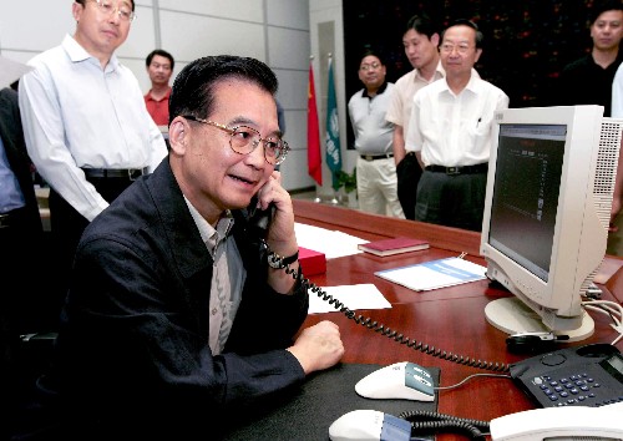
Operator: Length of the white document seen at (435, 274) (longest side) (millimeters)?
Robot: 281 millimeters
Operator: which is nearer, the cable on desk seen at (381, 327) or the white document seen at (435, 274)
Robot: The cable on desk
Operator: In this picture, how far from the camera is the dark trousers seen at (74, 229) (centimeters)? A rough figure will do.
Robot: 290 centimeters
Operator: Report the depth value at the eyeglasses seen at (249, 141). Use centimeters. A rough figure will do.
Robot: 161 centimeters
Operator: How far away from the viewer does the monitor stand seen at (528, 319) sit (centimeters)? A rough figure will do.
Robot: 180 centimeters
